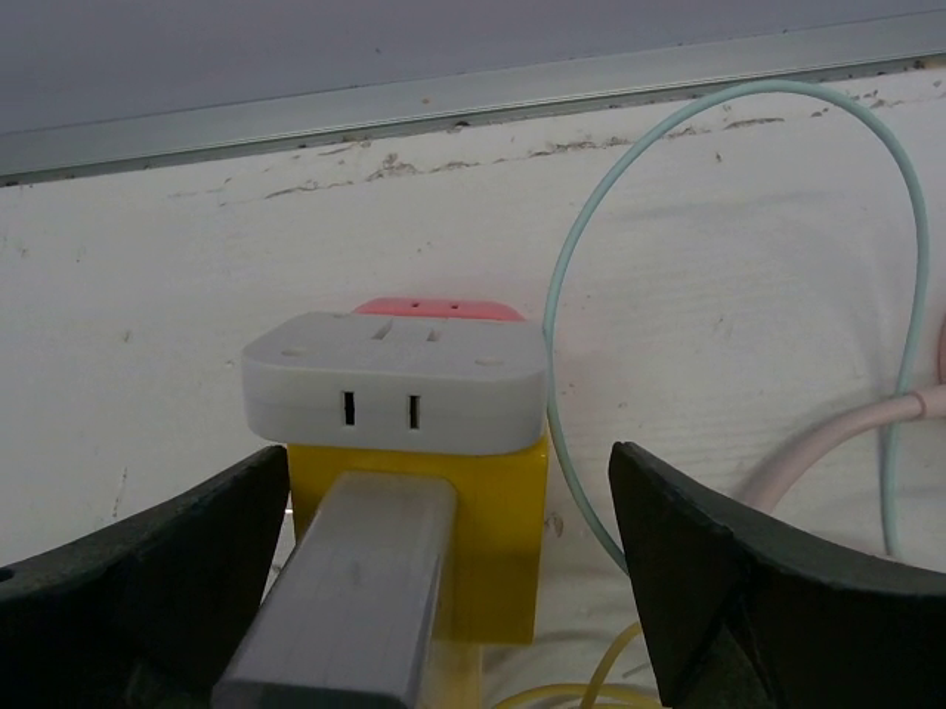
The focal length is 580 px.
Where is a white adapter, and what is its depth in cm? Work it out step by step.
Pixel: (340, 380)
Endpoints: (243, 375), (546, 390)
Size in the image = sqrt((546 - 243)^2 + (390 - 375)^2) = 303 px
True size ≈ 6.0 cm
Distance from the camera = focal length * true size / size in the image = 580 * 6.0 / 303 = 11.5 cm
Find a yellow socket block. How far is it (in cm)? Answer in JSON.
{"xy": [500, 488], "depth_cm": 12.2}
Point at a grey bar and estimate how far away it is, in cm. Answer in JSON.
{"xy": [429, 104], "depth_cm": 24.8}
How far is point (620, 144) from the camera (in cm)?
23.1
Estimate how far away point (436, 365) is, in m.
0.114
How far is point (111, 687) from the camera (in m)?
0.075
